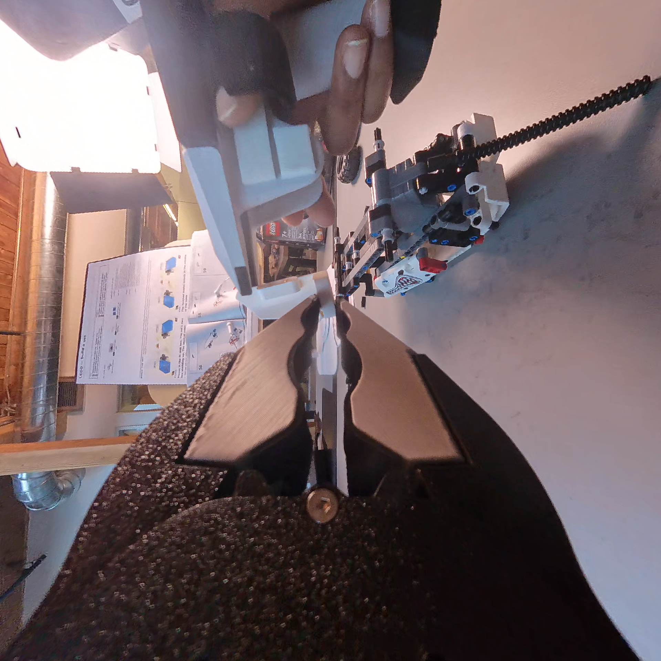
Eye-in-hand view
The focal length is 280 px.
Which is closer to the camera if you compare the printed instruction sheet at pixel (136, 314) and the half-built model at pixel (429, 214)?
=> The half-built model
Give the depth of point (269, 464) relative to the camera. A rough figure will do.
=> 7 cm
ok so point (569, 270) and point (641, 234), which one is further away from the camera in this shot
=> Point (569, 270)
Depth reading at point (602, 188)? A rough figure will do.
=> 13 cm
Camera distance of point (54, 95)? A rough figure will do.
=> 45 cm
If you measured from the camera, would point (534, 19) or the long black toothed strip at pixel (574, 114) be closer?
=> The long black toothed strip at pixel (574, 114)
